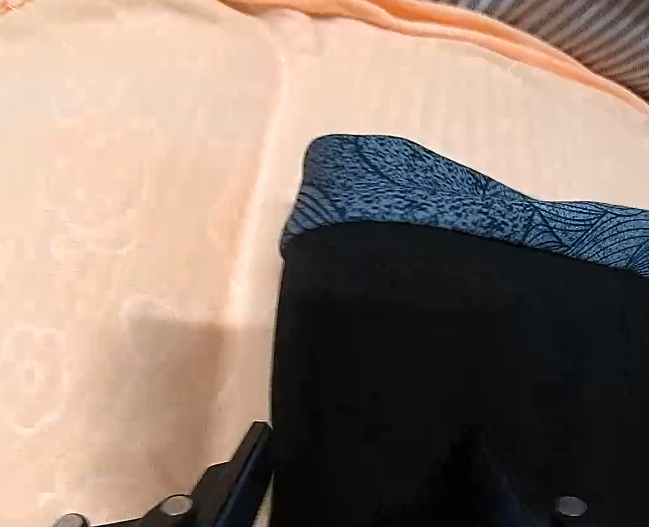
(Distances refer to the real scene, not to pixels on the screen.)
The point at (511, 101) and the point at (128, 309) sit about 26cm from each other.
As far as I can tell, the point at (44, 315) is 15cm from the camera.
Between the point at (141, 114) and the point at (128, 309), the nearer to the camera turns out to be the point at (128, 309).
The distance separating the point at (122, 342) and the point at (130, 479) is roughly 6cm.
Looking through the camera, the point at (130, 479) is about 14cm away.
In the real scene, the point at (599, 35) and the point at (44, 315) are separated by 41cm, point to point.
